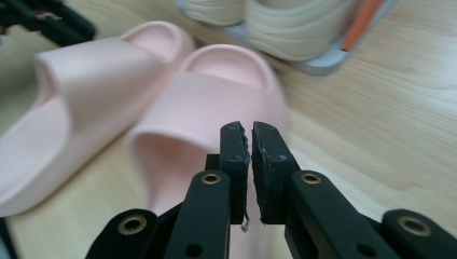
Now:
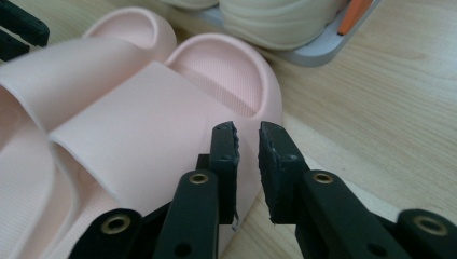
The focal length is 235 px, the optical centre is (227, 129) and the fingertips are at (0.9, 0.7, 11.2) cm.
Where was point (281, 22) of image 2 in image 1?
[297, 38]
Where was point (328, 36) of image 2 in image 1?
[333, 51]
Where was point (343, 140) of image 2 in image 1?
[346, 134]
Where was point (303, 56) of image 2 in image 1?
[312, 66]
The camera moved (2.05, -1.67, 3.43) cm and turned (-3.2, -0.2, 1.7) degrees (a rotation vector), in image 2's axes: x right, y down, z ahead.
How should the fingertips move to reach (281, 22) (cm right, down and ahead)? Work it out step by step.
In image 1: (297, 38)
Lens distortion: small
Without the rotation = (297, 38) rotated by (3.2, 0.2, -1.7) degrees = (297, 20)
Shift in x = 297 − 281 = 16 px
Pixels from centre = 297 − 227 = 70 px
Depth = (focal length × move right − pixels from centre × move ahead) ÷ shift = (235 × 2.05 − 70 × 3.43) ÷ 16 = (481.75 − 240.1) ÷ 16 = 241.65 ÷ 16 = 15.1 cm
Right of the camera = (x − centre x) × depth ÷ focal length = (281 − 227) × 15.1 ÷ 235 = 3.5 cm
Down from the camera = (y − centre y) × depth ÷ focal length = (22 − 129) × 15.1 ÷ 235 = -6.9 cm
Offset = (right, down, depth) − fingertips = (3.5, -6.9, 15.1) − (0.9, 0.7, 11.2) = (2.6, -7.6, 3.9) cm
Would closing now pinch that exact spot? no
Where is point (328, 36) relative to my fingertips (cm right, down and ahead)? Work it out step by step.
In image 1: (333, 51)
Lens distortion: small
Without the rotation = (333, 51) rotated by (3.2, 0.2, -1.7) degrees = (334, 33)
Shift in x = 334 − 328 = 6 px, too small to triangulate
Estimated depth ≈ 18.3 cm
Right of the camera = (x − centre x) × depth ÷ focal length = (328 − 227) × 18.3 ÷ 235 = 7.9 cm
Down from the camera = (y − centre y) × depth ÷ focal length = (36 − 129) × 18.3 ÷ 235 = -7.2 cm
Offset = (right, down, depth) − fingertips = (7.9, -7.2, 18.3) − (0.9, 0.7, 11.2) = (7.0, -7.9, 7.1) cm
Would closing now pinch that exact spot? no
